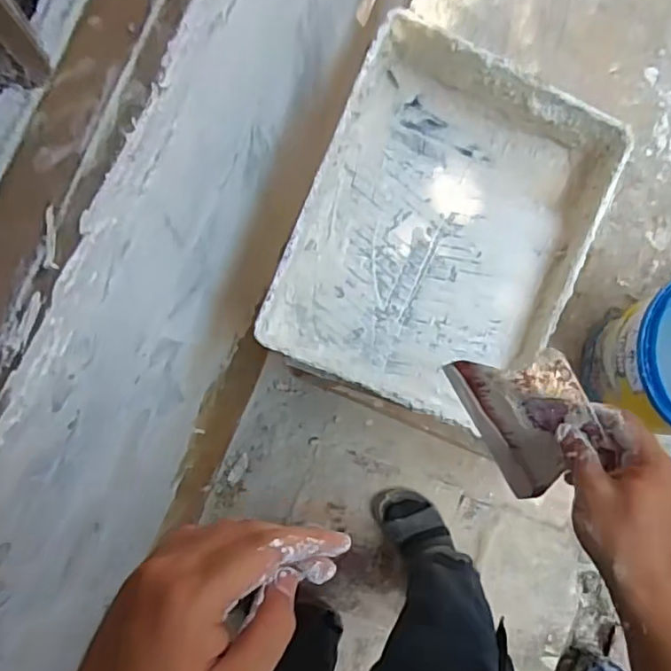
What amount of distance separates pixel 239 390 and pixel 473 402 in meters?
0.644

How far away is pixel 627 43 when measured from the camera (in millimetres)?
719

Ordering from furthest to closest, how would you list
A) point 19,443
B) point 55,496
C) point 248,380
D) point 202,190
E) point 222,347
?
point 248,380 → point 222,347 → point 202,190 → point 55,496 → point 19,443

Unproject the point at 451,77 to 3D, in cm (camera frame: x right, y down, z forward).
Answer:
(12.7, -26.9, 65.6)

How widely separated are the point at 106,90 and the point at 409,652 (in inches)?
22.69

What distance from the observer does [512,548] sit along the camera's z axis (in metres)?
1.105

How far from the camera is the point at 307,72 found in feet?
2.374

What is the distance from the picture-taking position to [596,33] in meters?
0.718

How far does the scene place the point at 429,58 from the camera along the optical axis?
2.112 ft

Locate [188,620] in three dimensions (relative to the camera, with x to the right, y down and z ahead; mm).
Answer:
(-53, 104, 215)

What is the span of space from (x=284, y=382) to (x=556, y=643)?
0.748 meters

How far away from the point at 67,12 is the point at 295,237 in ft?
0.952

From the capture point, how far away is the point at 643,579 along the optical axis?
0.313 metres

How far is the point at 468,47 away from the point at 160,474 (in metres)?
0.599

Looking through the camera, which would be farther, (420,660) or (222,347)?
(222,347)

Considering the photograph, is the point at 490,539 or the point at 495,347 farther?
the point at 490,539

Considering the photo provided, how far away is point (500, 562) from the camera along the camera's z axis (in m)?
1.106

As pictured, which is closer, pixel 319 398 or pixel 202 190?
pixel 202 190

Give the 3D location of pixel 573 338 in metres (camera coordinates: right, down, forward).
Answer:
(0.273, 0.004, 0.659)

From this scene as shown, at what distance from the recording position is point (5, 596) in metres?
0.479

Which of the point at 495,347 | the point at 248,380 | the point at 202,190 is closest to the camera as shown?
the point at 202,190

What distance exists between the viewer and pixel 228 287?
746mm
